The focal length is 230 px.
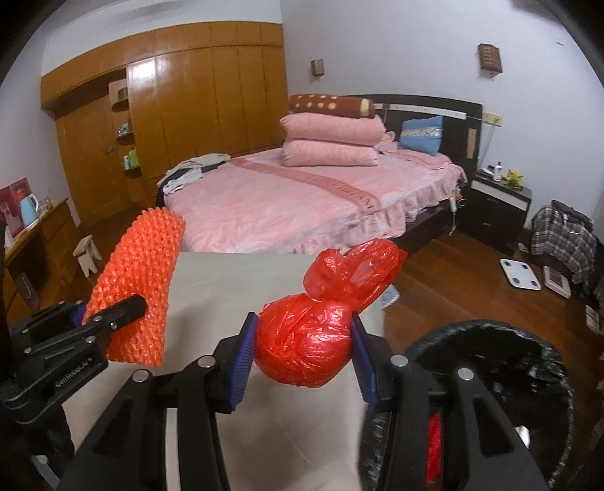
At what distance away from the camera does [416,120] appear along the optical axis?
158.3 cm

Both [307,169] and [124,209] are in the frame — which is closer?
[307,169]

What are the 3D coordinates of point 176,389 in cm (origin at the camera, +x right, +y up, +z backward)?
(-4.4, -4.6, -6.3)

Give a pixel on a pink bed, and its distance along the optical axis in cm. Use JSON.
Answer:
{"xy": [302, 204], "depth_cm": 87.6}

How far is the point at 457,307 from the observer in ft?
3.094

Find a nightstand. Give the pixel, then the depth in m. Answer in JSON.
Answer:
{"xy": [495, 211], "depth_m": 1.183}

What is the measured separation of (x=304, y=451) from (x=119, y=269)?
249 mm

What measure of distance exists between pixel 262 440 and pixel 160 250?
224 millimetres

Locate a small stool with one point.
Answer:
(87, 253)

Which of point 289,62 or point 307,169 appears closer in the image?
point 307,169

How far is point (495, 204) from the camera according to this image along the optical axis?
3.805 ft

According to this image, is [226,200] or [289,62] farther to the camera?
[289,62]

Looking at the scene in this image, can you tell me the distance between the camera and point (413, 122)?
1610 millimetres

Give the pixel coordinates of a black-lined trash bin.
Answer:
[490, 377]

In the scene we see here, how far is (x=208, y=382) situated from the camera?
0.222 feet

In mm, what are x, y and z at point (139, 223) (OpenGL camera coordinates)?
(-145, 31, -168)

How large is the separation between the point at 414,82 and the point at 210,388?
2.471 meters

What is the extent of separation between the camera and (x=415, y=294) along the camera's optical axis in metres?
1.052

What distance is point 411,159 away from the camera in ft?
4.882

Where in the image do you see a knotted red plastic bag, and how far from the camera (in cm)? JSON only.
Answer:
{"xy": [313, 340], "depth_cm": 10.2}

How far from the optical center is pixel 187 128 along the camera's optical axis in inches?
96.42

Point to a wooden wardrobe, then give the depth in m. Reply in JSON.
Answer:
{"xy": [188, 113], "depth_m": 2.346}

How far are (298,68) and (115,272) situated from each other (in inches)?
146.51
